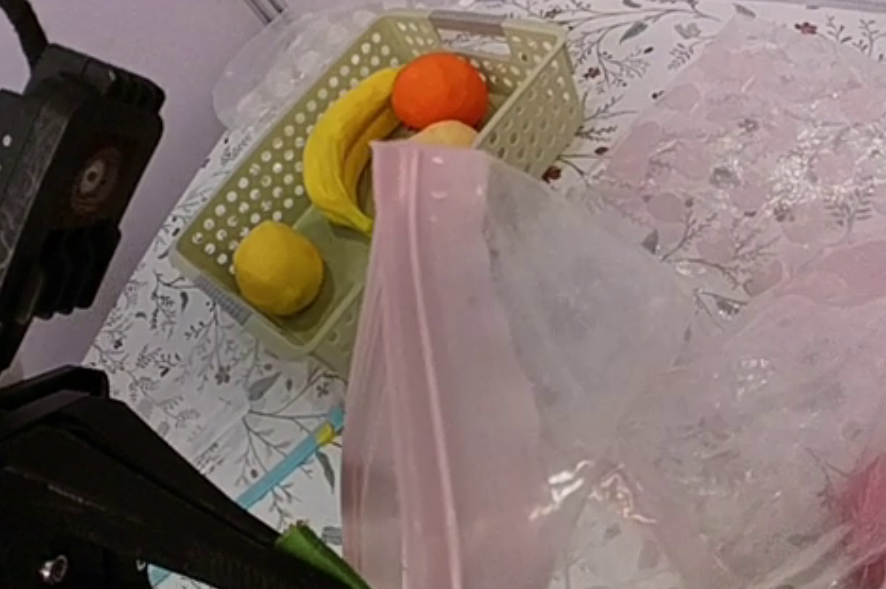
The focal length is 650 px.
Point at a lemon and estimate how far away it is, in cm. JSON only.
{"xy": [280, 267], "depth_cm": 46.3}
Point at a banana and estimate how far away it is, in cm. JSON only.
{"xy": [359, 119], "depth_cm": 49.9}
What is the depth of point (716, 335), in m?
0.336
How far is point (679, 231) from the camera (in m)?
0.377
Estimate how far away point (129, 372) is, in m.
0.598
